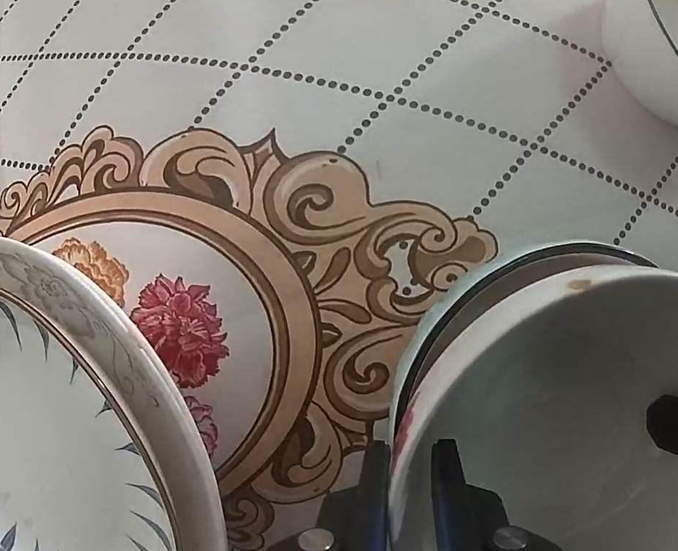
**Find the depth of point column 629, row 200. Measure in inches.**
6.8 in

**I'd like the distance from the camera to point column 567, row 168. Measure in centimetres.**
17.3 cm

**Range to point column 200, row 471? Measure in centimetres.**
13.8 cm

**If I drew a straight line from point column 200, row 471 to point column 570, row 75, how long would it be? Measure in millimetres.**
222 mm

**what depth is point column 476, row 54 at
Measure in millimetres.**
171 mm

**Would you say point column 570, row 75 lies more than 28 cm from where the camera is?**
nope

